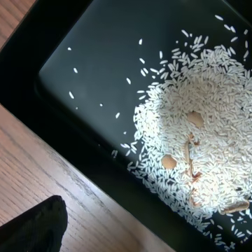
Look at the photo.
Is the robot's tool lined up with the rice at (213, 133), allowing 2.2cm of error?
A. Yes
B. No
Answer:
B.
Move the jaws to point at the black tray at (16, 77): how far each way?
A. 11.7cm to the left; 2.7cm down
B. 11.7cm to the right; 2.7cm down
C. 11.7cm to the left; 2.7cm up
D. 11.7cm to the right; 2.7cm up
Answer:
C.
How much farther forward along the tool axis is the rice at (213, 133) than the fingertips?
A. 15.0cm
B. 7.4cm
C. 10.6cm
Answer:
C.
